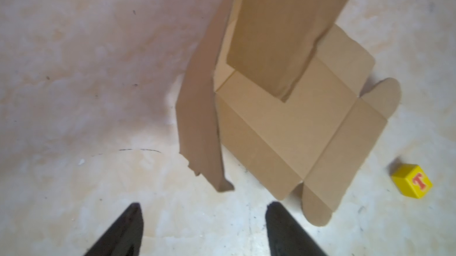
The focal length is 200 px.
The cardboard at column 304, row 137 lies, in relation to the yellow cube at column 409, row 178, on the left side of it in the image.
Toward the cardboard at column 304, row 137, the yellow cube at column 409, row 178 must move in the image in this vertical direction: up.
